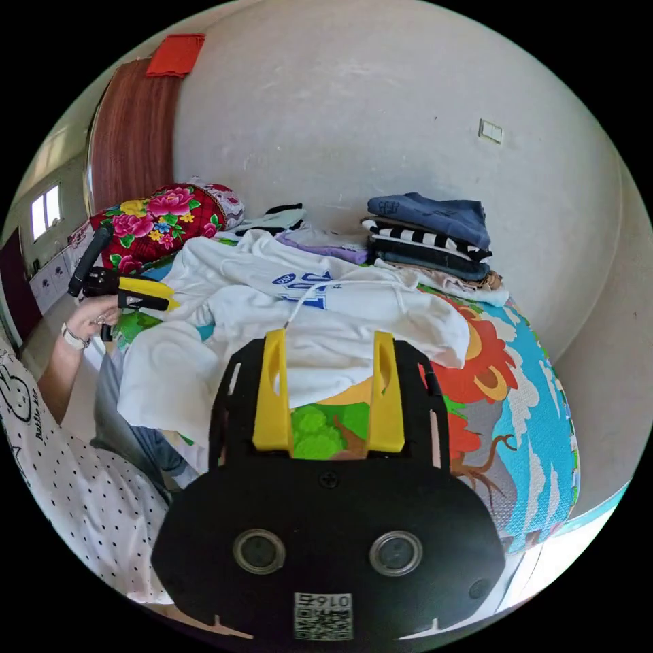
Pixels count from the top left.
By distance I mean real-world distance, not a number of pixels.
Between point (230,170) and point (290,164), the distance is 17 inches.
Between point (483,227) and point (426,207), the distance is 8 inches.
Between point (297,430) and point (269,402), the distance is 7 inches.
